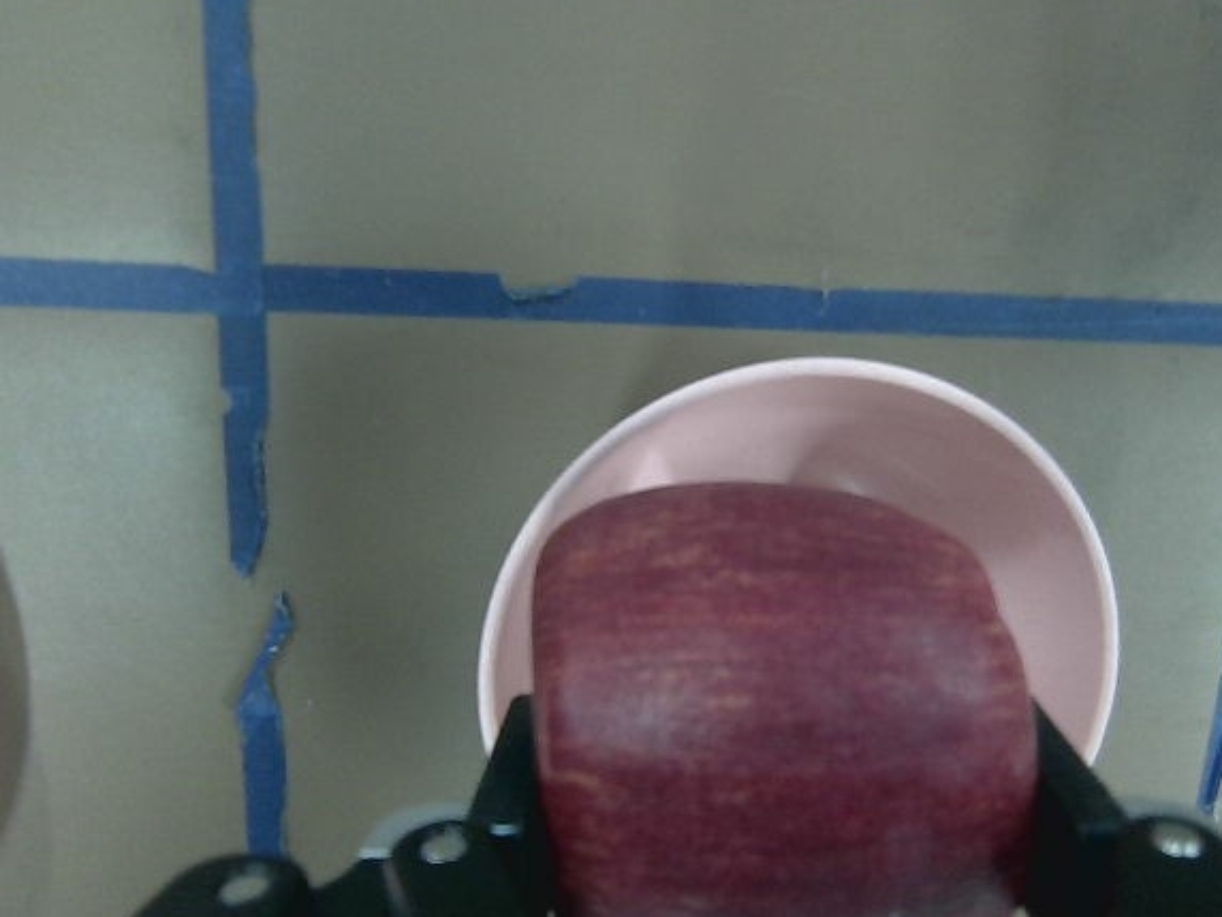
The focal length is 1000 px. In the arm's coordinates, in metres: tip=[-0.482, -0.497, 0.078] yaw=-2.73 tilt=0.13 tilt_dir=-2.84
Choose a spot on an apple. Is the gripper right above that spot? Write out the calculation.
Apple: pixel (785, 717)
Where the gripper would land: (772, 747)
Offset right in the image ~ -0.006 m
Offset up in the image ~ 0.022 m
Image right, in the arm's axes = (cos(yaw), sin(yaw)) = (cos(-2.73), sin(-2.73)) = (-0.916, -0.400)
Image up, in the arm's axes = (-sin(yaw), cos(yaw)) = (0.400, -0.916)
Move = offset right * image right + offset up * image up = -0.006 * (-0.916, -0.400) + 0.022 * (0.400, -0.916) = (0.014, -0.018) m
Goal = tip + move = (-0.482, -0.497) + (0.014, -0.018) = (-0.468, -0.515) m
Length of the move = sqrt(0.014**2 + (-0.018)**2) = 0.023 m
Lined up (within 0.02 m)? 0.023 >= 0.02, so no
